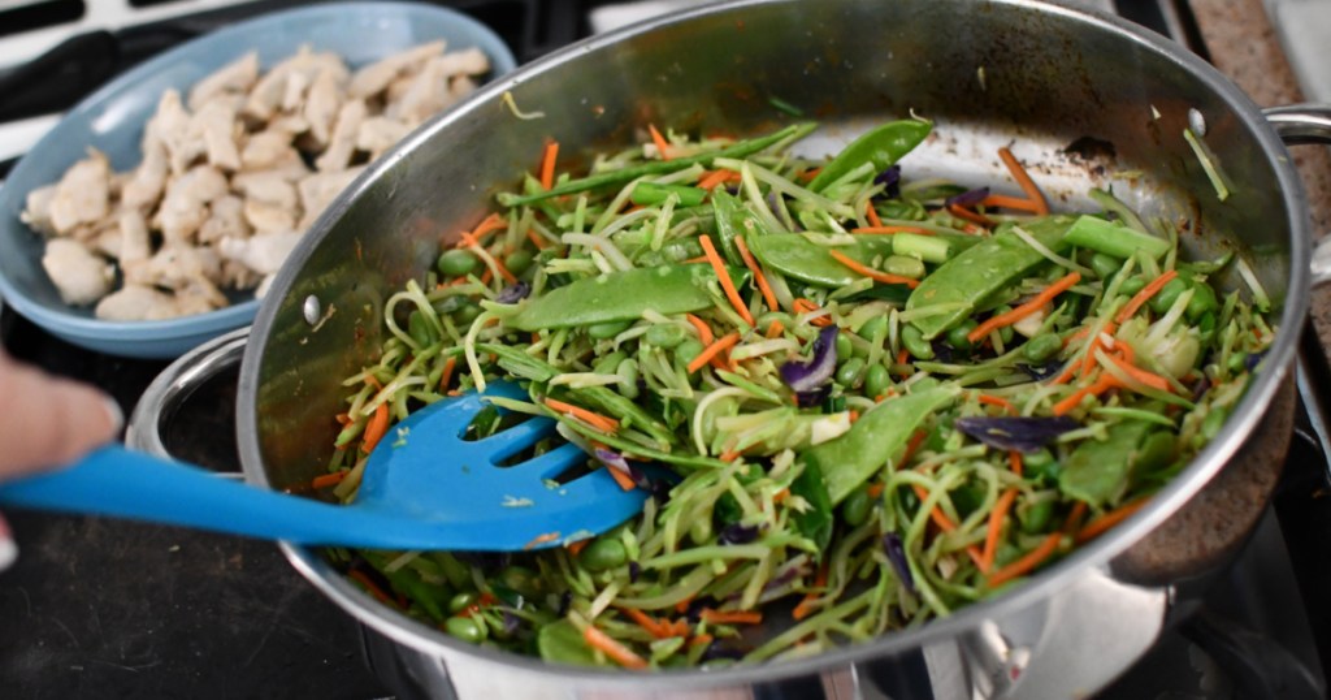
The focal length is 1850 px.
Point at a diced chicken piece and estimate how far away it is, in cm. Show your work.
Pixel: (390, 69)
Edges: (347, 93), (442, 42)
Size in pixels = sqrt((442 - 347)**2 + (93 - 42)**2) = 108 px
Actual size ~ 3.8 cm
Depth = focal length * actual size / size in pixels = 1850 * 3.8 / 108 = 65.1 cm
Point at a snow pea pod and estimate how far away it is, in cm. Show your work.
Pixel: (655, 168)
Edges: (501, 203), (815, 125)
Size in pixels = sqrt((815 - 501)**2 + (203 - 125)**2) = 324 px
Actual size ~ 9.5 cm
Depth = focal length * actual size / size in pixels = 1850 * 9.5 / 324 = 54.2 cm
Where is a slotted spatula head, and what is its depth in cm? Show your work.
Pixel: (490, 480)
Edges: (371, 456), (640, 509)
Size in pixels = sqrt((640 - 371)**2 + (509 - 456)**2) = 274 px
Actual size ~ 6.8 cm
Depth = focal length * actual size / size in pixels = 1850 * 6.8 / 274 = 45.9 cm
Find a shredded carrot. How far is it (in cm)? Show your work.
Pixel: (1024, 307)
Edges: (967, 338), (1079, 275)
Size in pixels = sqrt((1079 - 967)**2 + (338 - 275)**2) = 129 px
Actual size ~ 3.4 cm
Depth = focal length * actual size / size in pixels = 1850 * 3.4 / 129 = 48.8 cm
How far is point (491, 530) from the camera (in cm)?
43.7
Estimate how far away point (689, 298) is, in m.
0.487
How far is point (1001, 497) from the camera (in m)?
0.430
